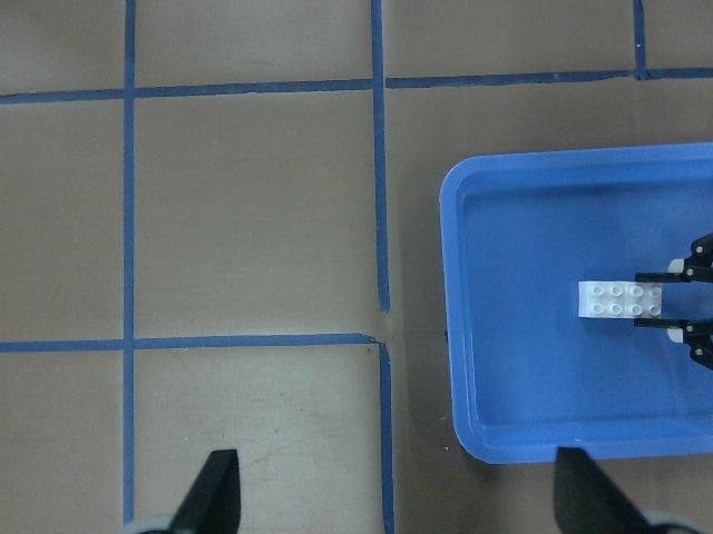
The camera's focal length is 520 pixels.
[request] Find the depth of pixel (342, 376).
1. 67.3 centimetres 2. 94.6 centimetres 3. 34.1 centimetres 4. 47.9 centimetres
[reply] 4
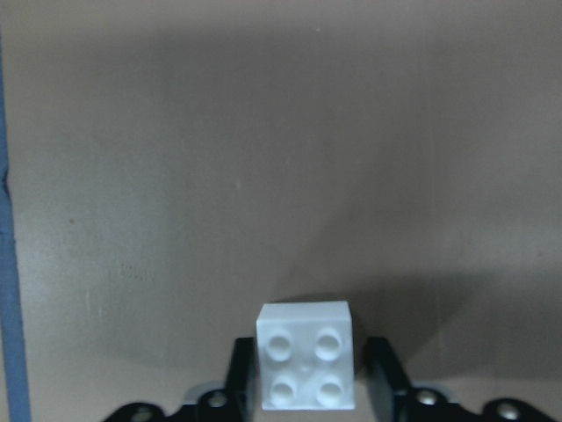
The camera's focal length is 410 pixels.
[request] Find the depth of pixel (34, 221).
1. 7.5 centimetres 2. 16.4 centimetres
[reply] 2
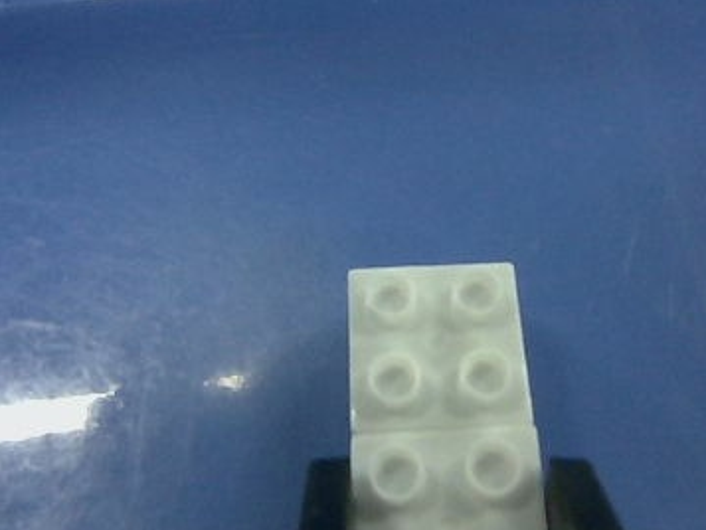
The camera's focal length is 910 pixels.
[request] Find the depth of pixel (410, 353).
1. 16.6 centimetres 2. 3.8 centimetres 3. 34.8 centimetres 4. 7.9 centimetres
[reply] 1
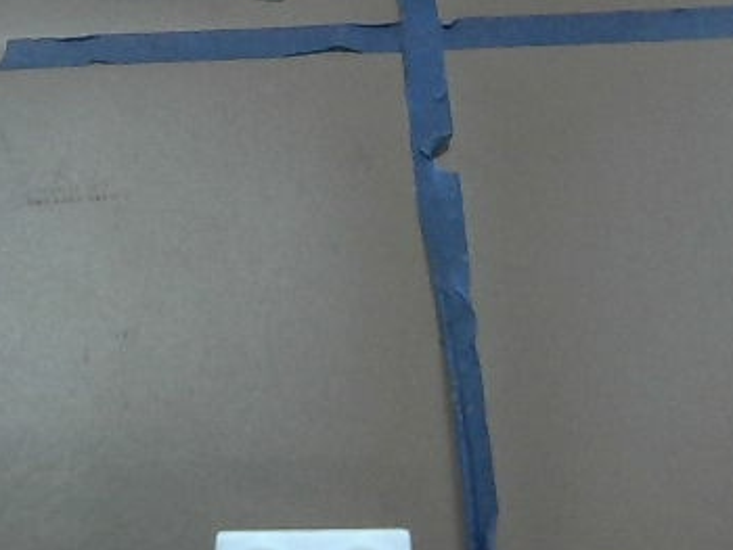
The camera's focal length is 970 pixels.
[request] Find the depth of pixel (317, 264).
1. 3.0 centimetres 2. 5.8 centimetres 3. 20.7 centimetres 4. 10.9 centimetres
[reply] 3
